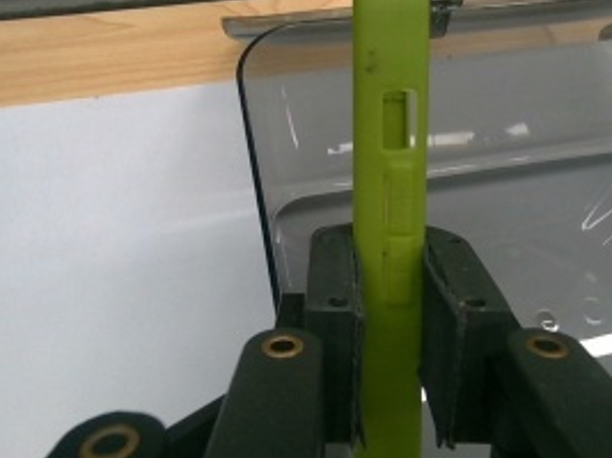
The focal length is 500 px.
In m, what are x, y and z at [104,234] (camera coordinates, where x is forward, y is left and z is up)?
(0.235, 0.093, -0.003)

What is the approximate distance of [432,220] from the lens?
0.238 meters

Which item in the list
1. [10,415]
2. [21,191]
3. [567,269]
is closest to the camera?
[10,415]

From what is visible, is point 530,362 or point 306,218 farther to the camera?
point 306,218

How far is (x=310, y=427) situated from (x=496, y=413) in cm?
3.4

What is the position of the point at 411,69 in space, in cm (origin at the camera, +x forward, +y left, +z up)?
(9.2, -2.0, 3.0)

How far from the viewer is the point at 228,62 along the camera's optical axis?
318 millimetres

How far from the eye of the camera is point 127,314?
0.216 metres

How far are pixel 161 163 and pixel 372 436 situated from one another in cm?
19.4

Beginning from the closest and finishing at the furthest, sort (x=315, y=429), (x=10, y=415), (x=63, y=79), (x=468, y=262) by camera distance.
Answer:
(x=315, y=429), (x=468, y=262), (x=10, y=415), (x=63, y=79)

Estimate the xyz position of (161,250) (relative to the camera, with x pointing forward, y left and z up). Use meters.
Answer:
(0.231, 0.065, -0.010)

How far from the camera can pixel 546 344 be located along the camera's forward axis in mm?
71

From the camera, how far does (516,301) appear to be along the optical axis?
217mm

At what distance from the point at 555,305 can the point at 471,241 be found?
47 millimetres

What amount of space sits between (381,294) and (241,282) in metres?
0.135

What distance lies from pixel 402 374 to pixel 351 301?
0.084ft

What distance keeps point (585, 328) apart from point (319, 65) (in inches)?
6.27

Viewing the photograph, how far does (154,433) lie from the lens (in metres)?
0.061

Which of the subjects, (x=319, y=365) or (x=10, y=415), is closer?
(x=319, y=365)

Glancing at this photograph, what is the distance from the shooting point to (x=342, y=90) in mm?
197

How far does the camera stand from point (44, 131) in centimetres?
26.4

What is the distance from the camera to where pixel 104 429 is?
0.062m

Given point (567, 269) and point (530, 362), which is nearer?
point (530, 362)
